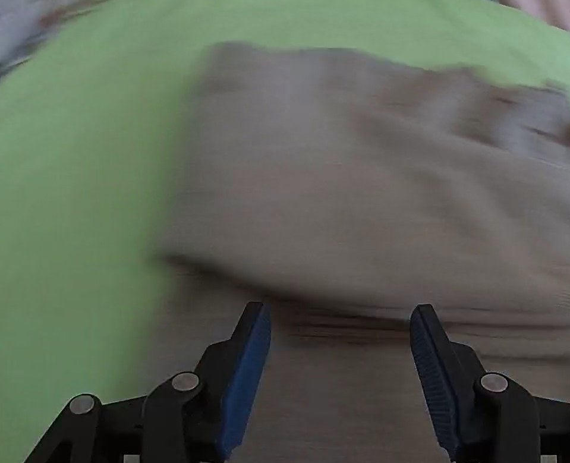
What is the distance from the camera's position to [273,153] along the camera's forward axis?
185 mm

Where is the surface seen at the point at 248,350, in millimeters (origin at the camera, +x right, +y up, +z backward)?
(-10, -32, -94)

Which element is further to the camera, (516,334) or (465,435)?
(516,334)

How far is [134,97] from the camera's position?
23.7 cm

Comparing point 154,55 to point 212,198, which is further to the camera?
point 154,55

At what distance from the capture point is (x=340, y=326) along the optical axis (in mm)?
152

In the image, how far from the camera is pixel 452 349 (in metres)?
0.09

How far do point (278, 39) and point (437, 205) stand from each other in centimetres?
20.1

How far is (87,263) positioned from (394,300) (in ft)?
0.49

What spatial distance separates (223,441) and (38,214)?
0.18m

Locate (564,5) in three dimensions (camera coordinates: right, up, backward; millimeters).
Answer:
(374, 317, -320)

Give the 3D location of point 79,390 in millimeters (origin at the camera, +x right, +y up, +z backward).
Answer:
(-91, -68, -129)

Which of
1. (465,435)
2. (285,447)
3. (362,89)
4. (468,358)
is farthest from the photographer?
(362,89)

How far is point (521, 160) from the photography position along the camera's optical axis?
0.642ft

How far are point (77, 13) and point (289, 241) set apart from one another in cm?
37.2

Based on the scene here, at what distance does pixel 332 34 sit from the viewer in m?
0.29

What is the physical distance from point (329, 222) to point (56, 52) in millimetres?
321

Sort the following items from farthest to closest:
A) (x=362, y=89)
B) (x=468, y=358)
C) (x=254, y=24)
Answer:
1. (x=254, y=24)
2. (x=362, y=89)
3. (x=468, y=358)

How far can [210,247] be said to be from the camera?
6.13 inches

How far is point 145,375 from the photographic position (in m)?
0.14

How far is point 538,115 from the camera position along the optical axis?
0.751 feet

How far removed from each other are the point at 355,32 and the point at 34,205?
0.29 meters

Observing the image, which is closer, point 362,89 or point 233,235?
point 233,235
